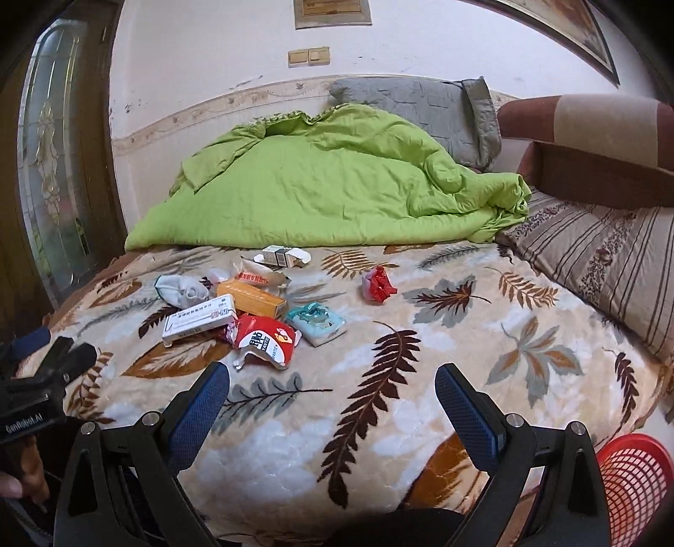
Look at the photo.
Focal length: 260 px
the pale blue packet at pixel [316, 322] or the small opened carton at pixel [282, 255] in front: the pale blue packet
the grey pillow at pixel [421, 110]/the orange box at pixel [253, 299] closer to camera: the orange box
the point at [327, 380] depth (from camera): 268 millimeters
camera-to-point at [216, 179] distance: 692 millimeters
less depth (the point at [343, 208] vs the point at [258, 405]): the point at [258, 405]
